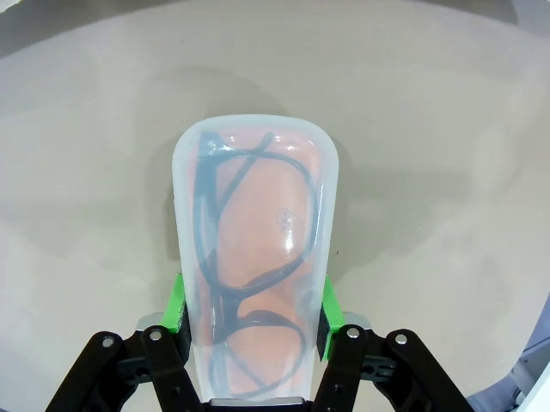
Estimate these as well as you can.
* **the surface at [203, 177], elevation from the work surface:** 2.4 cm
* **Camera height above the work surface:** 13.6 cm
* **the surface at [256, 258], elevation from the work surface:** 2.9 cm
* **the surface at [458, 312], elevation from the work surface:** 0.0 cm
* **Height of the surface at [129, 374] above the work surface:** 6.5 cm
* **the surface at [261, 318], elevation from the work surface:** 3.2 cm
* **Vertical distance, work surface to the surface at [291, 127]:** 2.1 cm
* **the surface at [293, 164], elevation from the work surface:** 2.4 cm
